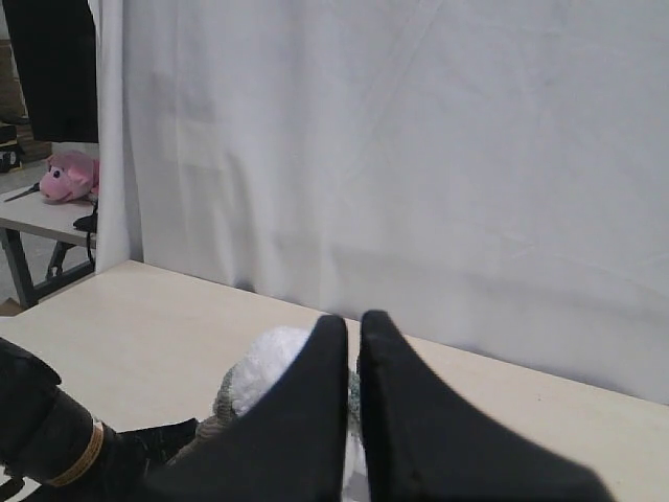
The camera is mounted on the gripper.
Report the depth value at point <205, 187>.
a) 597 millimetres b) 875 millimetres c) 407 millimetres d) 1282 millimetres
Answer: b
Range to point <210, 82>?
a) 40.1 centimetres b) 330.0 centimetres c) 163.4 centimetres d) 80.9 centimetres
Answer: d
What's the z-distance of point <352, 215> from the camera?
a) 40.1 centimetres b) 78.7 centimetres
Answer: b
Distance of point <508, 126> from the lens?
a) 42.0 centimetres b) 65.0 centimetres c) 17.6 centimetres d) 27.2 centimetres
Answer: b
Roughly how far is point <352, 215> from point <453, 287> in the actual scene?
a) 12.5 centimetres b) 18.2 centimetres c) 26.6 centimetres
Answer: b
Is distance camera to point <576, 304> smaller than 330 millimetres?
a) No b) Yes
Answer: a
